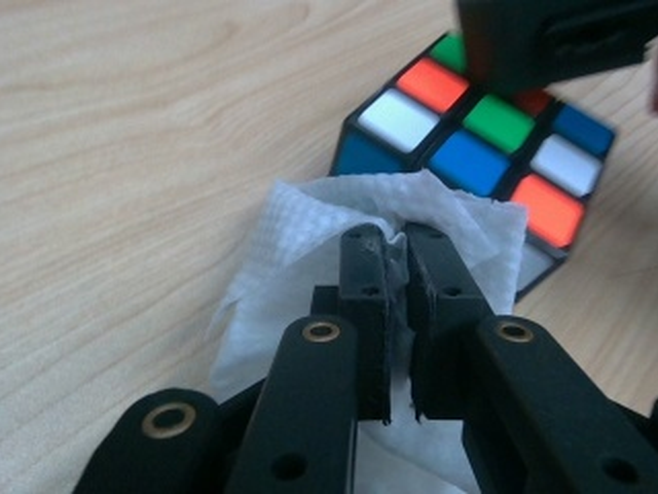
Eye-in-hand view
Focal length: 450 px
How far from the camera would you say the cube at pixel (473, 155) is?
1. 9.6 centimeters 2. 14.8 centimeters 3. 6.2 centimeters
1.
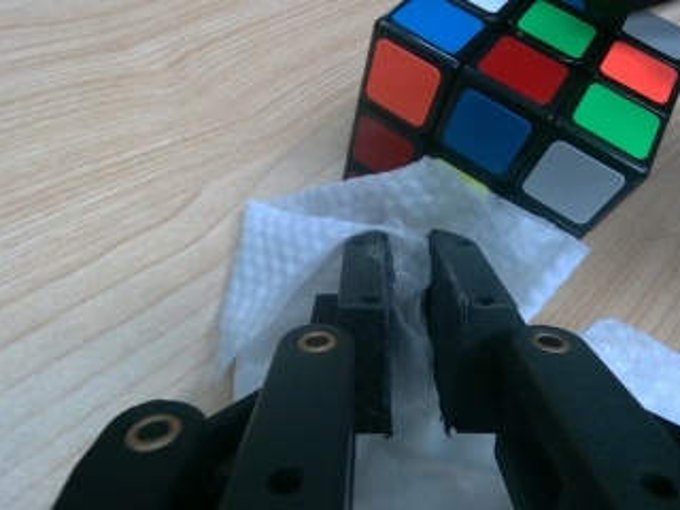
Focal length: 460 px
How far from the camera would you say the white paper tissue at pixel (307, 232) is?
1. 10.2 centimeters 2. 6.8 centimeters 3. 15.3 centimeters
1.
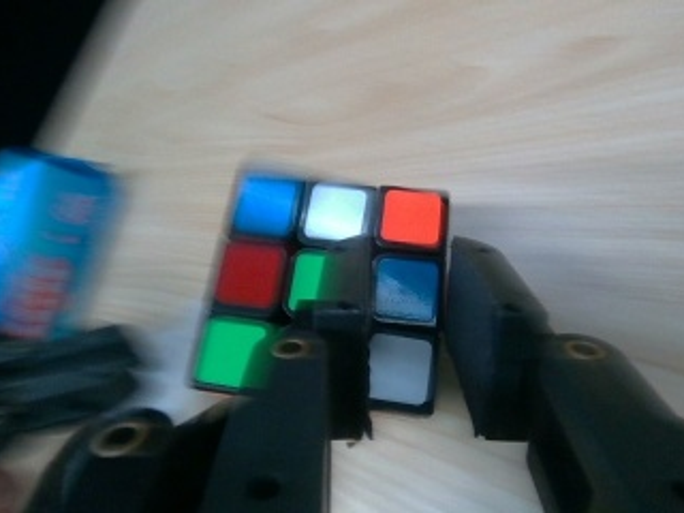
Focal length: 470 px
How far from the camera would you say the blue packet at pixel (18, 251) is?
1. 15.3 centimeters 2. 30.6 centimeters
2.
